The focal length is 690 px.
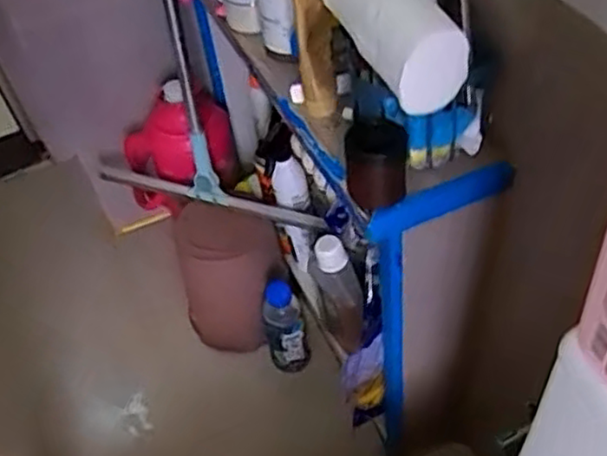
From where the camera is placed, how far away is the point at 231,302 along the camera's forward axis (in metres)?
1.230

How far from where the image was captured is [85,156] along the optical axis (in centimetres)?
144.3

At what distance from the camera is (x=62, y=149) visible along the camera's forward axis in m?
1.571

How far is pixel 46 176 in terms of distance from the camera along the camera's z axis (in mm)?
1611

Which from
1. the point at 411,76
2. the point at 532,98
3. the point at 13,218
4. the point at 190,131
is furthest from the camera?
the point at 13,218

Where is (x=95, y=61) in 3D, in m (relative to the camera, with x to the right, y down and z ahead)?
(-0.391, -0.315, 1.345)

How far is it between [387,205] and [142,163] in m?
0.781

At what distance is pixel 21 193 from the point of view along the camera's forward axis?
62.88 inches

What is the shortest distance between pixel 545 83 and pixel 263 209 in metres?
0.637

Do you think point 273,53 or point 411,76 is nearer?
point 411,76

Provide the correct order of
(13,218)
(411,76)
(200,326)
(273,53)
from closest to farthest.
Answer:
(411,76), (273,53), (200,326), (13,218)

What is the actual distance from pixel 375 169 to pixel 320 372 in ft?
2.398

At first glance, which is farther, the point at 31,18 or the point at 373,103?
the point at 31,18

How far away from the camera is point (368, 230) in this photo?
2.196 feet

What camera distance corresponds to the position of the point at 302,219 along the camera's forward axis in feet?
3.723

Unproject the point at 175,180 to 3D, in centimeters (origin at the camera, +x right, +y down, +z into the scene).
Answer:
(-22.1, -8.3, 122.8)

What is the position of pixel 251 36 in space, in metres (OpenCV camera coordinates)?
(-0.062, -0.236, 0.862)

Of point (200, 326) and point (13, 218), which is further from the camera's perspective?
point (13, 218)

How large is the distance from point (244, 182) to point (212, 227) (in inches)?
5.21

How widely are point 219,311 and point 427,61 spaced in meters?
0.809

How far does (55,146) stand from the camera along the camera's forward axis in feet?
5.195

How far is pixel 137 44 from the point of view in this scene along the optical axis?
1.275 m

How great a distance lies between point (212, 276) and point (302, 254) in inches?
6.52
